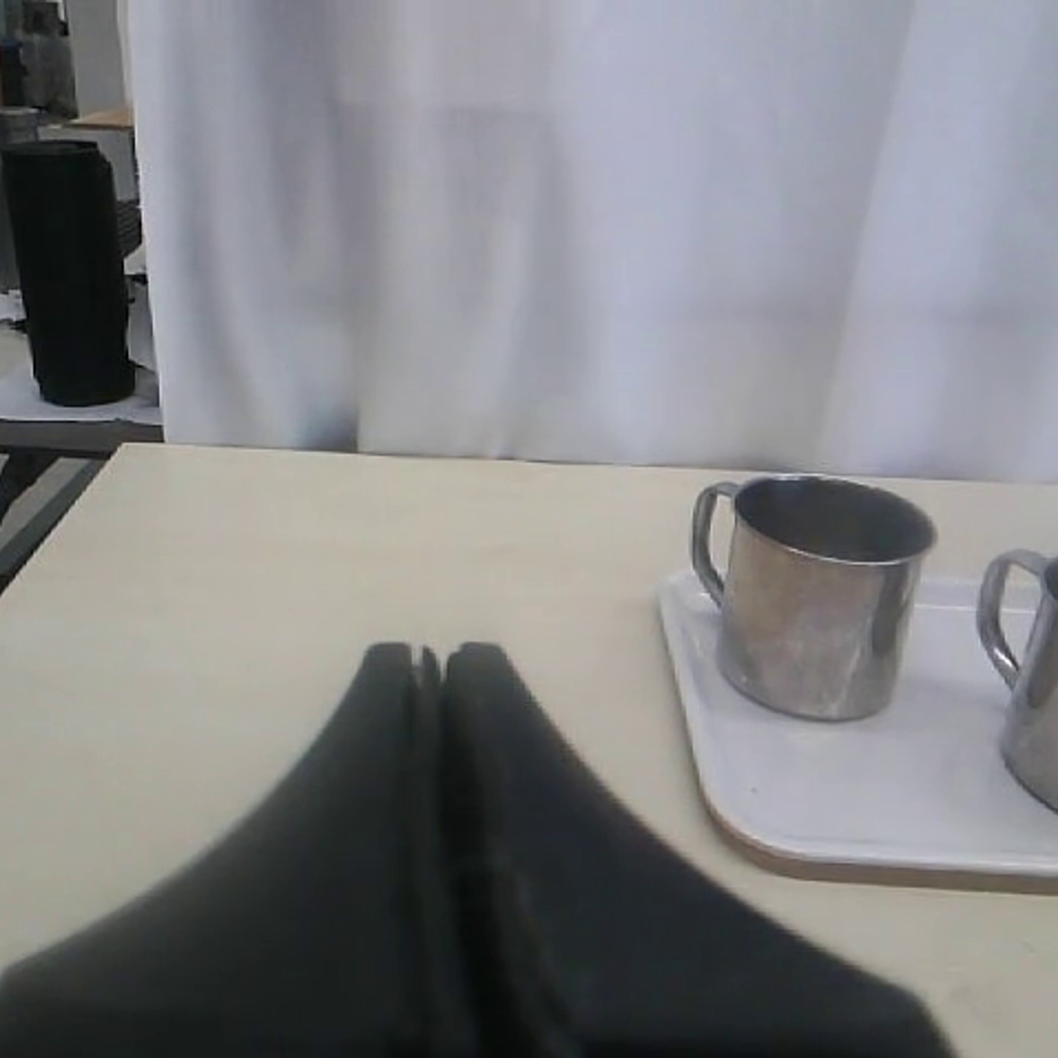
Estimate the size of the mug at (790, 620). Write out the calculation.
Actual size: about 11.9 cm
Opposite edges: (768, 708), (826, 478)
Size in the image = sqrt((826 - 768)^2 + (708 - 478)^2) = 237 px
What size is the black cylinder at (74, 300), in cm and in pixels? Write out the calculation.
Actual size: about 19.9 cm
Opposite edges: (53, 140), (88, 403)
Size in the image = sqrt((88 - 53)^2 + (403 - 140)^2) = 265 px
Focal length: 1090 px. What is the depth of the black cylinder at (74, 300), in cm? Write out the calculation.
Distance = focal length * actual size / size in the image = 1090 * 19.9 / 265 = 81.9 cm
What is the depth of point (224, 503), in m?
0.693
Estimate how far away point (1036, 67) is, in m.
0.618
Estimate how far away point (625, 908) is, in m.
0.067
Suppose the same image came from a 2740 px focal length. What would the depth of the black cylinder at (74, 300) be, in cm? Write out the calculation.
Distance = focal length * actual size / size in the image = 2740 * 19.9 / 265 = 205.8 cm
